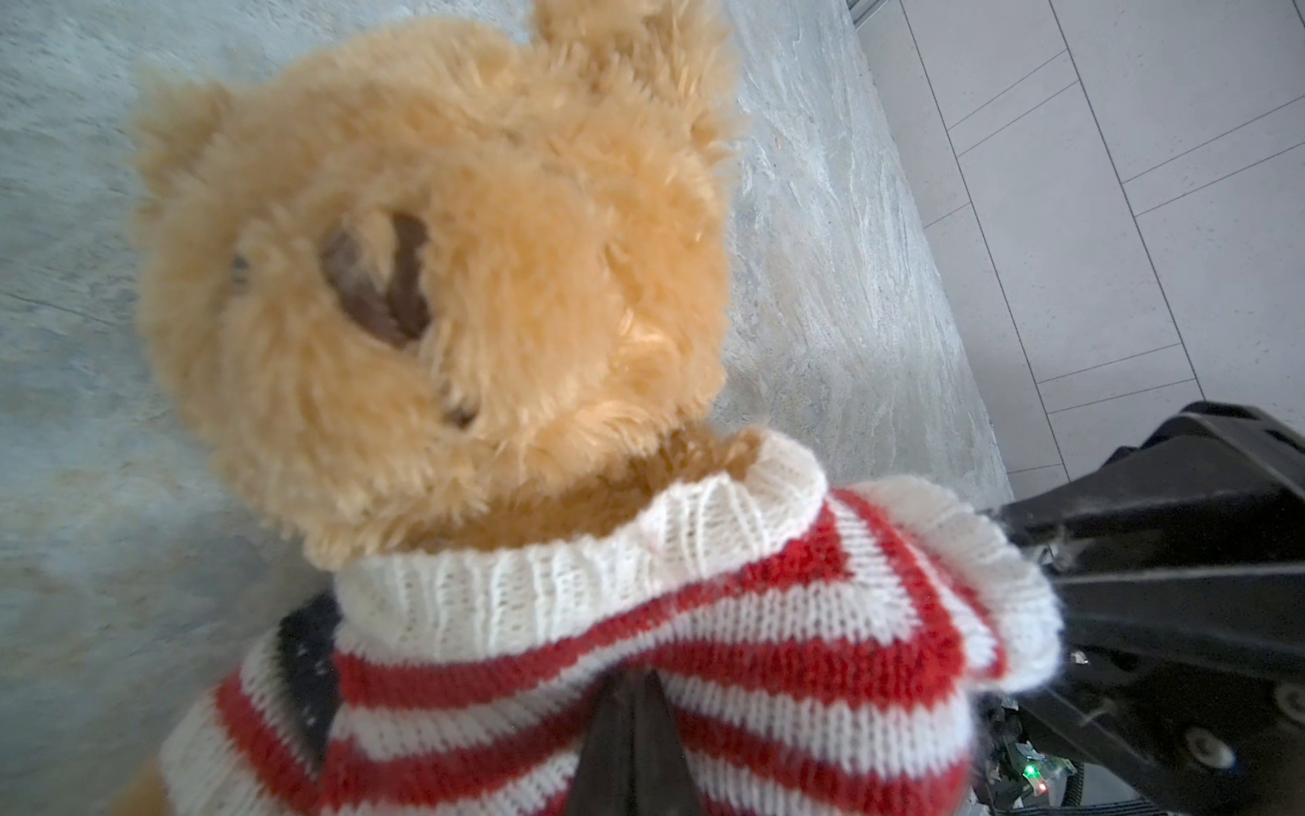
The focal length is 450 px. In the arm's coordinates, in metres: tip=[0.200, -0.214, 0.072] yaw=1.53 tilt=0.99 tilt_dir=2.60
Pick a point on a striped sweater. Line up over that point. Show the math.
Striped sweater: pixel (822, 616)
Going straight down, the gripper lands at: (625, 698)
Offset right in the picture: about 0.007 m
Offset up in the picture: about 0.014 m
Picture right, in the arm's axes = (cos(yaw), sin(yaw)) = (cos(1.53), sin(1.53)) = (0.041, 0.999)
Picture up, in the arm's axes = (-sin(yaw), cos(yaw)) = (-0.999, 0.041)
Move = offset right * picture right + offset up * picture up = 0.007 * (0.041, 0.999) + 0.014 * (-0.999, 0.041) = (-0.014, 0.008) m
Goal = tip + move = (0.200, -0.214) + (-0.014, 0.008) = (0.186, -0.206) m
Distance to move = sqrt((-0.014)^2 + 0.008^2) = 0.016 m
Lined up before moving (within 0.02 m)? 0.016 < 0.02, so yes
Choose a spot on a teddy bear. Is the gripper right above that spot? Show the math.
Teddy bear: pixel (432, 222)
Going straight down, the gripper lands at: (625, 698)
Offset right in the picture: about -0.056 m
Offset up in the picture: about 0.062 m
Picture right, in the arm's axes = (cos(yaw), sin(yaw)) = (cos(1.53), sin(1.53)) = (0.041, 0.999)
Picture up, in the arm's axes = (-sin(yaw), cos(yaw)) = (-0.999, 0.041)
Move = offset right * picture right + offset up * picture up = -0.056 * (0.041, 0.999) + 0.062 * (-0.999, 0.041) = (-0.064, -0.053) m
Goal = tip + move = (0.200, -0.214) + (-0.064, -0.053) = (0.136, -0.267) m
Distance to move = sqrt((-0.064)^2 + (-0.053)^2) = 0.083 m
Lined up (within 0.02 m)? 0.083 >= 0.02, so no
